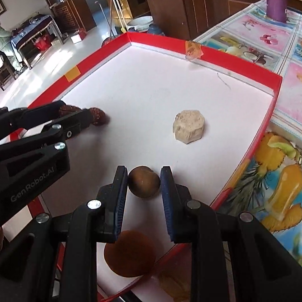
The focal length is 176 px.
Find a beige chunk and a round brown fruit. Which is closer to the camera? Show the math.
Beige chunk: at (188, 127), depth: about 14.0 cm
Round brown fruit: at (144, 184), depth: about 12.0 cm
Depths: 12.0 < 14.0
Closer: round brown fruit
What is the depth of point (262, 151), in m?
0.138
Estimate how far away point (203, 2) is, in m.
1.081
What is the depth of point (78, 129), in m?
0.141
